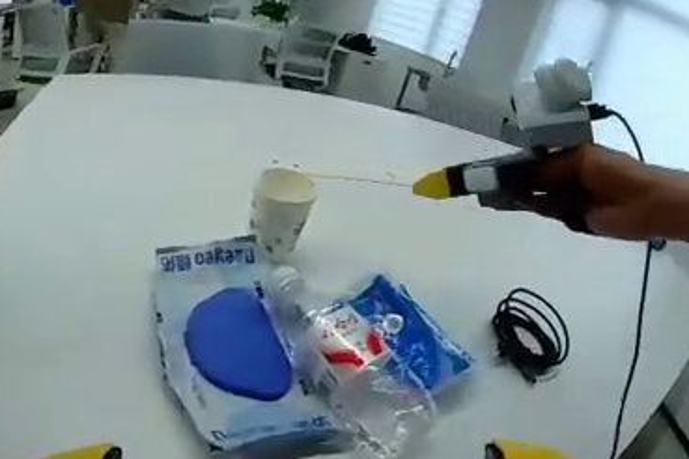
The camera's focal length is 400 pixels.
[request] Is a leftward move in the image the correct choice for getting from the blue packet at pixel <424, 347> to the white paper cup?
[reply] yes
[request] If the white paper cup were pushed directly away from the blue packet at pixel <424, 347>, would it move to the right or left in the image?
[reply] left
